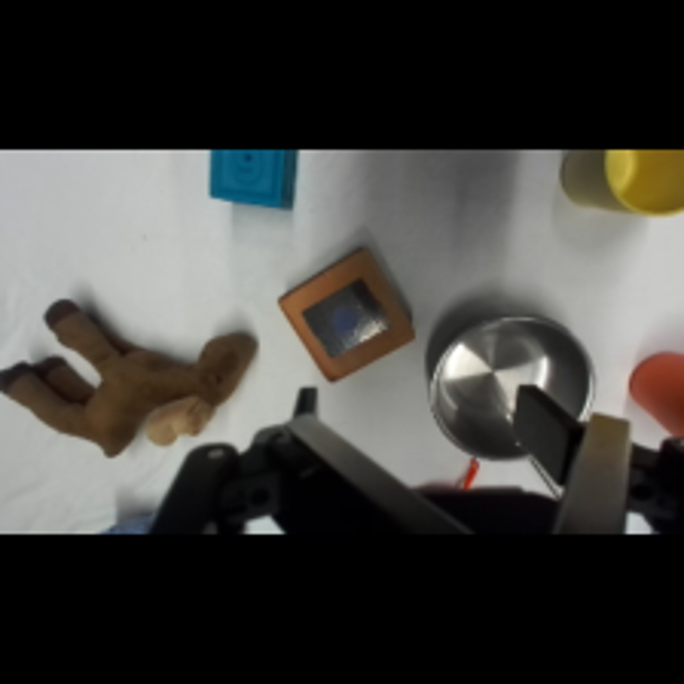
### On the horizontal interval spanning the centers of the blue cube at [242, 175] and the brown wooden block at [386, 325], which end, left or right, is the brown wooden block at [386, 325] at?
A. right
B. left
A

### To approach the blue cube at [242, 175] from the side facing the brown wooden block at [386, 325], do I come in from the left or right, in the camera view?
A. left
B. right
B

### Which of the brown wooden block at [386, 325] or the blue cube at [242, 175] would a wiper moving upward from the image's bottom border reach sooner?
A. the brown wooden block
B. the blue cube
A

